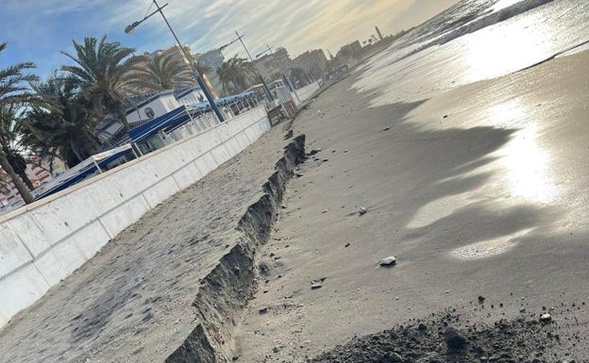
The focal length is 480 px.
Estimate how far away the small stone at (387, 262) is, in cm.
540.2
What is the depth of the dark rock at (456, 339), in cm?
350.2
